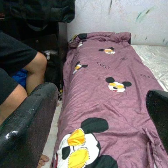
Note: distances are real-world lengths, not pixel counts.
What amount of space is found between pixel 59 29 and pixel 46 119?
1069 mm

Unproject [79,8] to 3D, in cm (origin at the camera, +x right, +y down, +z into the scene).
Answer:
(-3.5, -66.8, 125.7)

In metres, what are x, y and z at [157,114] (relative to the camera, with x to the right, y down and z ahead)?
(0.045, 0.019, 0.085)

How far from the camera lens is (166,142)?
7.6cm

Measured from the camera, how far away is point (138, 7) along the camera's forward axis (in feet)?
4.058

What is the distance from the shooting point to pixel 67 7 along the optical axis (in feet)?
3.102

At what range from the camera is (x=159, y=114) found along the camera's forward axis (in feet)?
0.269

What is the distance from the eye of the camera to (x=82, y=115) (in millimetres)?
571

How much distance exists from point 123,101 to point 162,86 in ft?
1.017

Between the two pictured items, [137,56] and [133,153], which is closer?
[133,153]

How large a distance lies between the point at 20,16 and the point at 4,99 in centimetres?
60.0

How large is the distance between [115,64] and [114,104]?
404 millimetres

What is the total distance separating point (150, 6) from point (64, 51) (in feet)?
2.842

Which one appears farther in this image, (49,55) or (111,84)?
(49,55)

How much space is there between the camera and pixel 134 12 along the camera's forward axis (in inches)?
49.45

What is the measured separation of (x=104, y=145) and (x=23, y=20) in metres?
0.891

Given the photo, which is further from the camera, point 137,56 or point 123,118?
point 137,56

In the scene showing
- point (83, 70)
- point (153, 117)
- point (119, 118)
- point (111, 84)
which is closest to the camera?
point (153, 117)

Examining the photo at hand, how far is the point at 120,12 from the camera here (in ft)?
4.135

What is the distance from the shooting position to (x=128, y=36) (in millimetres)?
1248

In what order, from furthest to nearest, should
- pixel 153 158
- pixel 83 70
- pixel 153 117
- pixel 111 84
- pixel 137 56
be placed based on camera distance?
1. pixel 137 56
2. pixel 83 70
3. pixel 111 84
4. pixel 153 158
5. pixel 153 117

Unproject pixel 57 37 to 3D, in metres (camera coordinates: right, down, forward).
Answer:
(-0.192, -0.339, 1.053)

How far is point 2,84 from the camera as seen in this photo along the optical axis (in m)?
0.576
